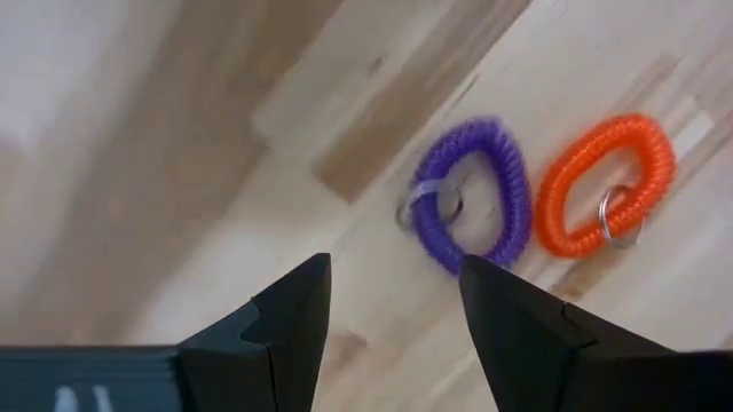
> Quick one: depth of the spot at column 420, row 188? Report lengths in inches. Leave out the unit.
5.4
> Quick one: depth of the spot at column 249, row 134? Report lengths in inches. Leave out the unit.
4.8
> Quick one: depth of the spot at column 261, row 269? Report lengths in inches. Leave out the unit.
5.4
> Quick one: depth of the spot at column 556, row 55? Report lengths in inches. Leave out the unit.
5.1
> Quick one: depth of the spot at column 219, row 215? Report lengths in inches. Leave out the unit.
5.1
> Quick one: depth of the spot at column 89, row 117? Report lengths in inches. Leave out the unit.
4.4
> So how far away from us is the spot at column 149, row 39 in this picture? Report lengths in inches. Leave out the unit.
4.3
